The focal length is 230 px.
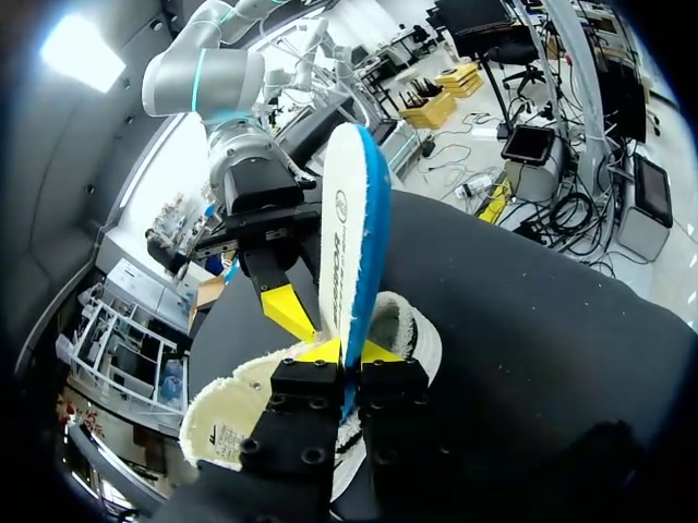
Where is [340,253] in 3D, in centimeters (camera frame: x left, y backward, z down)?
(0.4, -8.9, -0.1)

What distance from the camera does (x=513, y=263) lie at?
154 millimetres

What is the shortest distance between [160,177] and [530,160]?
527.4cm

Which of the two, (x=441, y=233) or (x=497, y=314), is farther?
(x=441, y=233)

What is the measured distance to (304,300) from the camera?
30.6 cm

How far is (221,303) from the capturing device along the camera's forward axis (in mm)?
547

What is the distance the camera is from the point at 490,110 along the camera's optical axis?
1436mm

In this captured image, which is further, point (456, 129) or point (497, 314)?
point (456, 129)

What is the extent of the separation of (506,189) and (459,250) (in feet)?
3.606

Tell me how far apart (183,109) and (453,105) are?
7.750ft

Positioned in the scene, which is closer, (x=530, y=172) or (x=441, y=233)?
(x=441, y=233)

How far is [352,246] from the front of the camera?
0.257 ft

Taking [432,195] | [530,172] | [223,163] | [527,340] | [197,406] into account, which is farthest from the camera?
[432,195]

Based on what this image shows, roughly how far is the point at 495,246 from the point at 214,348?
57.0 cm

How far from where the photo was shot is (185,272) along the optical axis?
2865 millimetres

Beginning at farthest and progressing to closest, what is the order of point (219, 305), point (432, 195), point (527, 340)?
point (432, 195), point (219, 305), point (527, 340)

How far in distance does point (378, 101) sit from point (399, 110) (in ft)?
0.984

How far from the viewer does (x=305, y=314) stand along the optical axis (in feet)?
0.429

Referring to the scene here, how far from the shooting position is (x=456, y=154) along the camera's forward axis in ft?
4.715

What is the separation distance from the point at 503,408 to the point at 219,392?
7.37 inches

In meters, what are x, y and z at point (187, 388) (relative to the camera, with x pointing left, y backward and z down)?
(2.187, -2.103, 1.773)

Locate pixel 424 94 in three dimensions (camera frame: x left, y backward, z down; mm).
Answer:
(-713, -1749, -1567)

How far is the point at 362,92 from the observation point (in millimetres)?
1535
